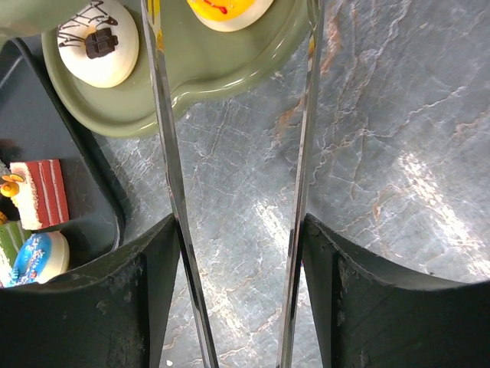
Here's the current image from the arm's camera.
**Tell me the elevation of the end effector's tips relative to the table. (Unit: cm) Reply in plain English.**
I'd estimate 8.2 centimetres.

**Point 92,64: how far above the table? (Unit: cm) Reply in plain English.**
It's 3.2 centimetres up.

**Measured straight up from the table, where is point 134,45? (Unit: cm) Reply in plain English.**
It's 1.7 centimetres up.

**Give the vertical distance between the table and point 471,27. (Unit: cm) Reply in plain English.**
It's 0.0 centimetres up.

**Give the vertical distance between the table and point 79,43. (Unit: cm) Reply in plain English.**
Its height is 3.4 centimetres.

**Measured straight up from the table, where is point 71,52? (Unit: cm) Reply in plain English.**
It's 3.4 centimetres up.

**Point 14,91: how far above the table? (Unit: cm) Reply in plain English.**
It's 0.0 centimetres up.

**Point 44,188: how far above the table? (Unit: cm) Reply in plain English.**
Its height is 2.2 centimetres.

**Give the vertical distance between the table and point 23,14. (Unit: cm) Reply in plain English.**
It's 14.0 centimetres up.

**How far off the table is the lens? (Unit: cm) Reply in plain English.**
The camera is at 21.4 centimetres.

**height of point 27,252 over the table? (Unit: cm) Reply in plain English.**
It's 3.6 centimetres up.

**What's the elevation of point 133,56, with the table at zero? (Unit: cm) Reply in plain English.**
Its height is 1.7 centimetres.

